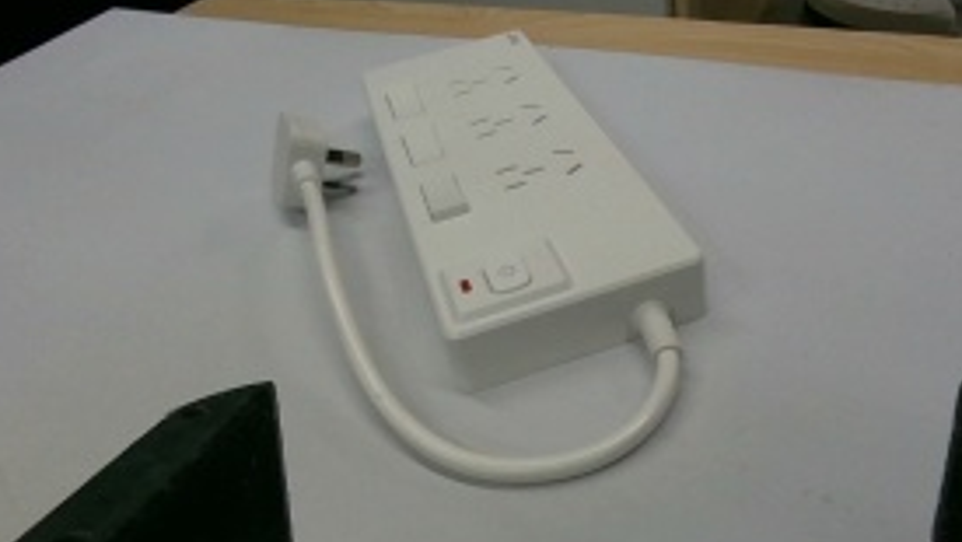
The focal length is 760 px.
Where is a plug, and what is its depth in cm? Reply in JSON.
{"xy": [302, 145], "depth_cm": 31.5}
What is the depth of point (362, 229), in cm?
32.4
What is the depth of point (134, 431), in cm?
25.6
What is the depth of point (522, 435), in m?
0.229
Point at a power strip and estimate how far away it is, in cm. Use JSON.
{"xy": [550, 236], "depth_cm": 25.7}
